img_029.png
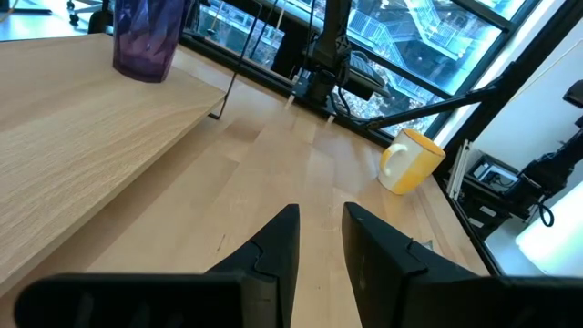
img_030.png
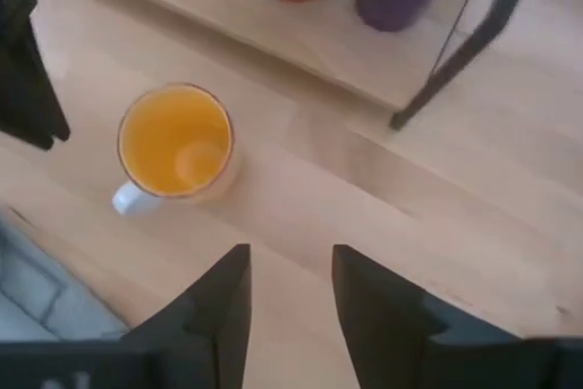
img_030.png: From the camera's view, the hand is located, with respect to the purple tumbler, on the left.
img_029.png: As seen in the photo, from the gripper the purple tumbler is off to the left.
